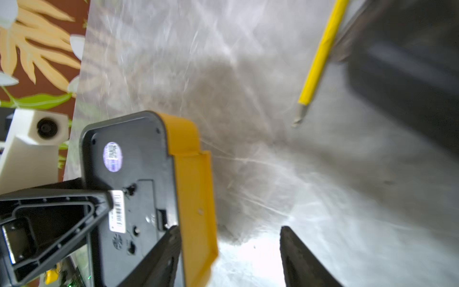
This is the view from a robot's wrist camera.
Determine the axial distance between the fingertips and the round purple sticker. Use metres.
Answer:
0.059
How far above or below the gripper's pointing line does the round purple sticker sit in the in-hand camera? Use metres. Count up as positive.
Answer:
0.020
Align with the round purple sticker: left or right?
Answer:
left
